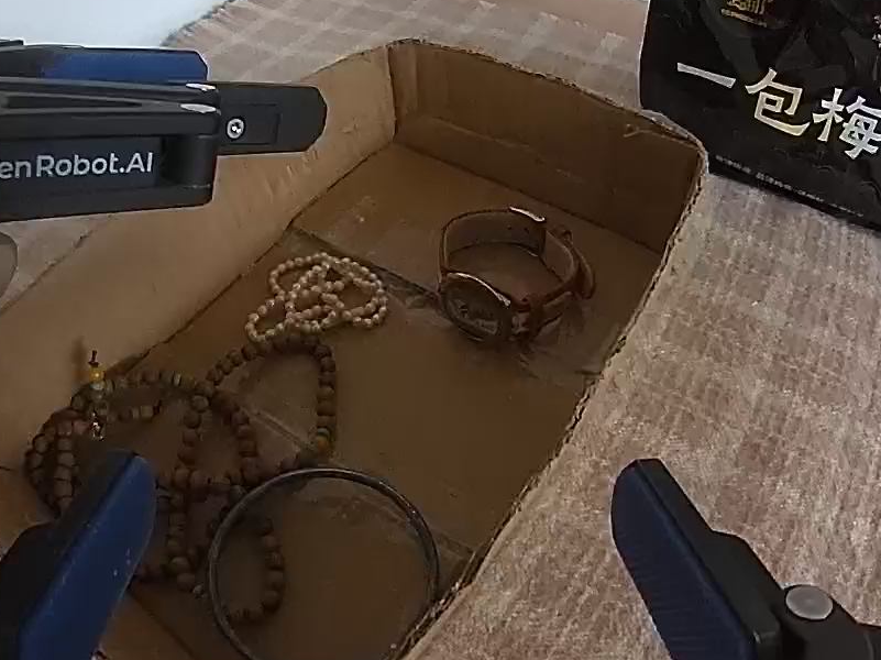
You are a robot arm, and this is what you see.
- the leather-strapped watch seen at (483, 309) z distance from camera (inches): 9.6
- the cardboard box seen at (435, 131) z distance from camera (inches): 13.0
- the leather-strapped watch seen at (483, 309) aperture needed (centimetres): 5.8
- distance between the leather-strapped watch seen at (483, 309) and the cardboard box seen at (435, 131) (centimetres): 12.0
